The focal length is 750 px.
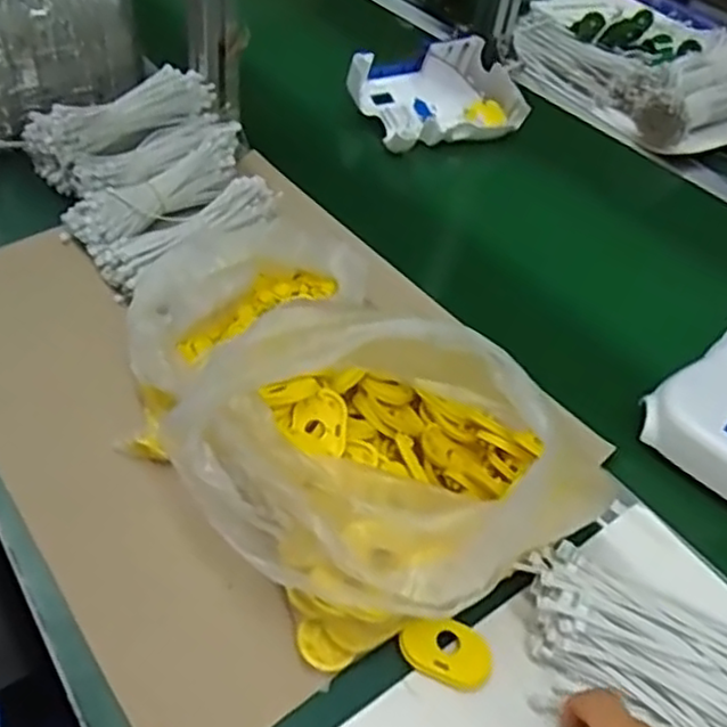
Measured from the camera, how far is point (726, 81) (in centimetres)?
94.3

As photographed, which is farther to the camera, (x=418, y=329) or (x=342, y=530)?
(x=342, y=530)

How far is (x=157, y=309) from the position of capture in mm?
563

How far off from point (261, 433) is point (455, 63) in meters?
0.65

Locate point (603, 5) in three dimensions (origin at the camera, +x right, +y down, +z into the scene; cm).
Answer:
(37.7, -56.6, 116.7)

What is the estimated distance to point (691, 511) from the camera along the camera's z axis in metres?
0.59

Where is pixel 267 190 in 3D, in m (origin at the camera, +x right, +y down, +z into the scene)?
(-0.092, -0.165, 0.696)

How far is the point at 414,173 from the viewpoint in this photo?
0.88m

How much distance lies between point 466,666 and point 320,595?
98 millimetres

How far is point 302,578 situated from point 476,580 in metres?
0.10

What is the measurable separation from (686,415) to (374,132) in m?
0.48

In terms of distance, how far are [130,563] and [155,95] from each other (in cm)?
47.7

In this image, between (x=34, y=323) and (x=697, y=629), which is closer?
(x=697, y=629)

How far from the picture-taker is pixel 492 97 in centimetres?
89.5

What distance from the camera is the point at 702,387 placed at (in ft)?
1.93

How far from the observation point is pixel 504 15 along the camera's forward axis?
3.219 feet

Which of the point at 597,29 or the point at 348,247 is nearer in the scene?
the point at 348,247

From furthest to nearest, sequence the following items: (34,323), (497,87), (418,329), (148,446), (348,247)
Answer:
(497,87), (34,323), (348,247), (148,446), (418,329)

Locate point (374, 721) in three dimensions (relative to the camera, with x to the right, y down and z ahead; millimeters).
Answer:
(4, 202, 450)

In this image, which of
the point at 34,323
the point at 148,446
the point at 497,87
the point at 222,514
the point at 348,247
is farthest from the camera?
the point at 497,87

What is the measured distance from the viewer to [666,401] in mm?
582

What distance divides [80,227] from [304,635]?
412 millimetres

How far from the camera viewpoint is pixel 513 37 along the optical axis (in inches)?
39.95
